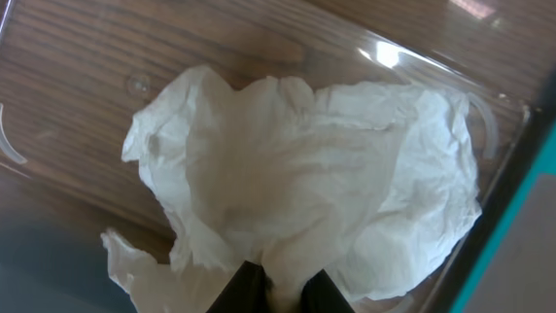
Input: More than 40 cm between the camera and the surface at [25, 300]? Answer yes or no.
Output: No
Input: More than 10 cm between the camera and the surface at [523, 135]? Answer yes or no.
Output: Yes
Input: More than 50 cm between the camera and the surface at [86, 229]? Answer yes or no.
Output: No
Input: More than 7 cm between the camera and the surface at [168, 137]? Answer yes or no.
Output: Yes
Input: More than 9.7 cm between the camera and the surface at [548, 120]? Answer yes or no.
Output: Yes
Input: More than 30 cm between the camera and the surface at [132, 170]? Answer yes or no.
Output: No
